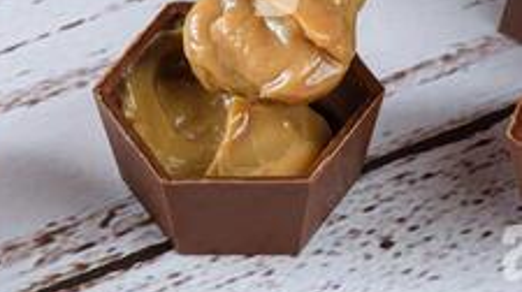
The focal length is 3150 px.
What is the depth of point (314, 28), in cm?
67.1
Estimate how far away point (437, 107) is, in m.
0.727
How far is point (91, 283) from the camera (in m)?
0.698
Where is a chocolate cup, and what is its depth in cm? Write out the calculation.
Position in the image: (247, 198)
Opposite edges: (117, 161), (356, 179)
Span in pixels = sqrt((356 - 117)**2 + (179 - 161)**2) = 240 px
True span ~ 5.2 cm
Depth = focal length * true span / span in pixels = 3150 * 5.2 / 240 = 68.2 cm
